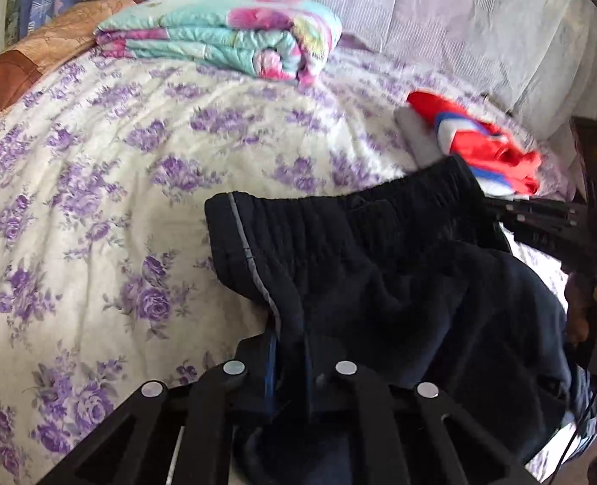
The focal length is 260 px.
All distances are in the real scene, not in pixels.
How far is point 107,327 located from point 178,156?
154 mm

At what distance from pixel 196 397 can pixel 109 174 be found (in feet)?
0.66

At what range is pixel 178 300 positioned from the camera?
0.14 metres

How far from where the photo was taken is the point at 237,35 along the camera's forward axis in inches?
11.94

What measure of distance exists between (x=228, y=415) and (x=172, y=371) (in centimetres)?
7.6

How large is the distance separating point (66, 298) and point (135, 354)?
60mm

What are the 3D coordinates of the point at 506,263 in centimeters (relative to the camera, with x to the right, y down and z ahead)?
(15.6, 1.4, 15.1)

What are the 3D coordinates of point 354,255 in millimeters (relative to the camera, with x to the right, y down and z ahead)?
(36, 8, 165)

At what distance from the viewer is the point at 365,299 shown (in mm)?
149

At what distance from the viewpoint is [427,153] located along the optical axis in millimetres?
321

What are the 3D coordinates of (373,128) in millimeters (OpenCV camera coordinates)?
(115, -173, 361)

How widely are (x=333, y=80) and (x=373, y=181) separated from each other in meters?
0.29

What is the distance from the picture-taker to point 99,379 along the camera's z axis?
0.311ft

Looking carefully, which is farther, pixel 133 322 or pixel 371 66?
pixel 371 66

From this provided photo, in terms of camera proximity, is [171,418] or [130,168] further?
[130,168]

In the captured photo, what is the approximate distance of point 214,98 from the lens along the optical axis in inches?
10.76

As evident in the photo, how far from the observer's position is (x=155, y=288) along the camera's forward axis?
136 millimetres

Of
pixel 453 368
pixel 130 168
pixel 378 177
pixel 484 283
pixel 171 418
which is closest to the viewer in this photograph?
pixel 171 418

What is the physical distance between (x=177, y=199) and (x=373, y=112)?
14.43 inches

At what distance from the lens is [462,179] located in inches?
7.34

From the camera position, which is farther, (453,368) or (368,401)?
(453,368)

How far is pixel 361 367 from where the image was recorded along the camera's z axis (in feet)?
0.25

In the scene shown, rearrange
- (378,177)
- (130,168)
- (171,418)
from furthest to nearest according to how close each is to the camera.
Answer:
(378,177) > (130,168) > (171,418)
